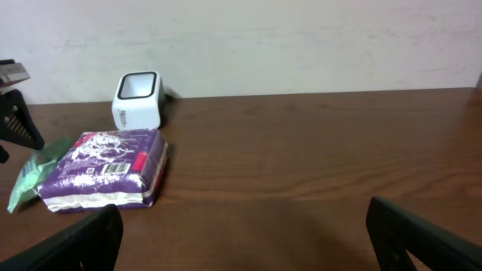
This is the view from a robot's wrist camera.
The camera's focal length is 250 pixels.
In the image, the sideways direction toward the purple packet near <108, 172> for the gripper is left.
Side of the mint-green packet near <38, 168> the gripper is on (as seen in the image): right
